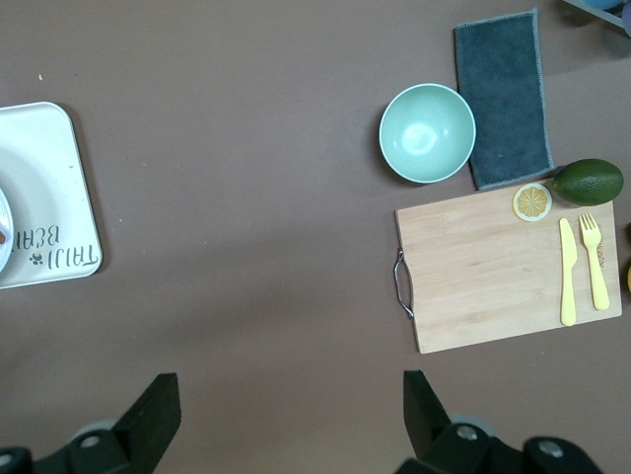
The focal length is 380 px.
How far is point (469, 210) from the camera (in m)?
0.578
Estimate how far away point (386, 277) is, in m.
0.603
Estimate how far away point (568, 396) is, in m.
0.628
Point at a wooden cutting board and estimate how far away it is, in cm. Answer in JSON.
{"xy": [492, 272], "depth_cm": 59.1}
